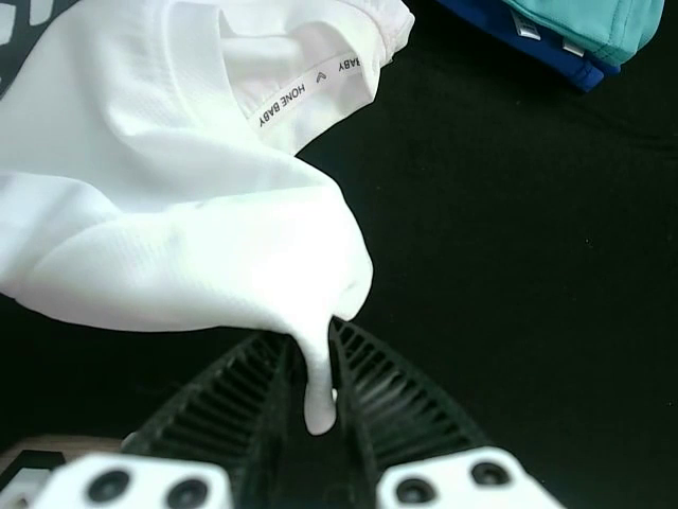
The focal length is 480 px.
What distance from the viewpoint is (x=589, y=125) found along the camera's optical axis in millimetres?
297

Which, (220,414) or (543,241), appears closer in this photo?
(220,414)

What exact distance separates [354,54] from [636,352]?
254 mm

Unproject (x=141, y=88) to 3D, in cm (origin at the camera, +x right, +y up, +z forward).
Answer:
(-6.7, 5.3, 15.3)

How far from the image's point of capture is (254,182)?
15.2 cm

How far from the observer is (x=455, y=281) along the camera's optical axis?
0.254 m

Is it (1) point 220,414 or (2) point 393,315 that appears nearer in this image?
(1) point 220,414

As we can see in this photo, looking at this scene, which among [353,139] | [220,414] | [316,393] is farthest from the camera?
[353,139]

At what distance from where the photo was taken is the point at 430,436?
9.0 centimetres

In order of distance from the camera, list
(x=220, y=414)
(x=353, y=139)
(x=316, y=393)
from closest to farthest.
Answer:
1. (x=220, y=414)
2. (x=316, y=393)
3. (x=353, y=139)

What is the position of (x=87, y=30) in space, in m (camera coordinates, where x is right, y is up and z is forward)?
(-0.085, 0.072, 0.154)

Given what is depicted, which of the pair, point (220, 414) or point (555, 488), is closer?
point (220, 414)

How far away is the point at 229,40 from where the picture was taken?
7.52 inches

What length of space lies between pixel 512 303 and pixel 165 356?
0.182m

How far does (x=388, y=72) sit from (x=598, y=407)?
233mm

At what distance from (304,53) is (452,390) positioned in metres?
0.182

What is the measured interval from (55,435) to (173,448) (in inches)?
5.56

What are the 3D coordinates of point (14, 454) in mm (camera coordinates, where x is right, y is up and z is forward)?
(-133, -79, 187)

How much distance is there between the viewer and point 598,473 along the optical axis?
0.291 metres

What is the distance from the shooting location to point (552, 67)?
0.278 m

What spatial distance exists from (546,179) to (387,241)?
0.111 meters

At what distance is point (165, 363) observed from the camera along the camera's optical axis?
0.206 m

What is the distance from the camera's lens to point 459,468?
3.06 inches
